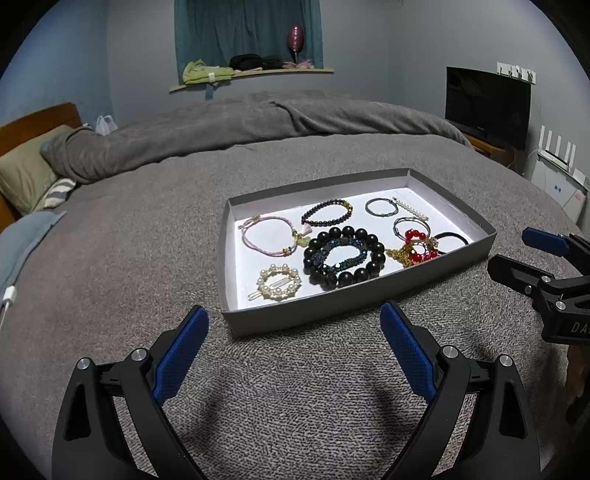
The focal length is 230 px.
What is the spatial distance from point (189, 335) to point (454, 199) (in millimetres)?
326

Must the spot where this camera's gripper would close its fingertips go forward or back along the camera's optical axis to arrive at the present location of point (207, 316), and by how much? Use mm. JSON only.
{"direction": "back", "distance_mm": 23}

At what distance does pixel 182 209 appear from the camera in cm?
34.8

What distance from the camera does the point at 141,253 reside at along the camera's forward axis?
263 mm

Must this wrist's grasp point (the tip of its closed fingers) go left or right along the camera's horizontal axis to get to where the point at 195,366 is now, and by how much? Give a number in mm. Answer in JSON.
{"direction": "left", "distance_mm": 77}

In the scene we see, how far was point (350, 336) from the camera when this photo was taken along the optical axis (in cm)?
15.9

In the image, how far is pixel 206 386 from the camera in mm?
131

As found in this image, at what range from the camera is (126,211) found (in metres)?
0.373

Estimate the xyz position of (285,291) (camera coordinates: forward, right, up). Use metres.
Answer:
(0.200, -0.008, -0.043)

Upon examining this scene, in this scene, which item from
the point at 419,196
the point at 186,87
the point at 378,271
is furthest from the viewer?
the point at 186,87

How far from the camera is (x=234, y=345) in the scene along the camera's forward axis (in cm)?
16.1

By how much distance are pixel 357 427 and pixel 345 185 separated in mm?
296

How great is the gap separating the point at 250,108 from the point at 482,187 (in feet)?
2.432

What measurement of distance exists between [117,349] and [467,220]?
42.0 cm

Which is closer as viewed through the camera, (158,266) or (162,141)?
(158,266)

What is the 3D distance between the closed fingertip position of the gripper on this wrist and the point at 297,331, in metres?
0.051

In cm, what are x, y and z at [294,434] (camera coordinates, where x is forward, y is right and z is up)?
(10.2, -0.1, -11.6)

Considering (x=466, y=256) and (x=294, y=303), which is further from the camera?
(x=466, y=256)

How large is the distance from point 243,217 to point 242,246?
6.0 cm

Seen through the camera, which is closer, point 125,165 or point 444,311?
point 444,311

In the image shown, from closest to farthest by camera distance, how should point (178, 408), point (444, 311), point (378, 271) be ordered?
point (178, 408), point (444, 311), point (378, 271)

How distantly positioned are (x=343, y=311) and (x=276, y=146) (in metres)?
0.546

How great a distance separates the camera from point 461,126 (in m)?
1.147

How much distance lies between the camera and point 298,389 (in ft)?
0.423

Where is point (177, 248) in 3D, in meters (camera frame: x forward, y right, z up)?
(0.268, -0.153, -0.007)

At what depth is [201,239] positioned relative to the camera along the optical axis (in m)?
0.281

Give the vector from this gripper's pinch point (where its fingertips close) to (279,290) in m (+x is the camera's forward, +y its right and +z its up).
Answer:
(0.072, -0.014, -0.008)
